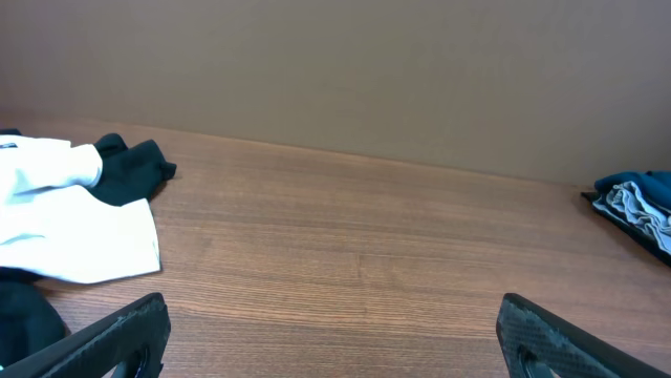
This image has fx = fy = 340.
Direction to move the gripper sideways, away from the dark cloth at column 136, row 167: right.
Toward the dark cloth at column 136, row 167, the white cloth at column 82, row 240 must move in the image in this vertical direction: up.
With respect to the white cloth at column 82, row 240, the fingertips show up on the right side of the frame.
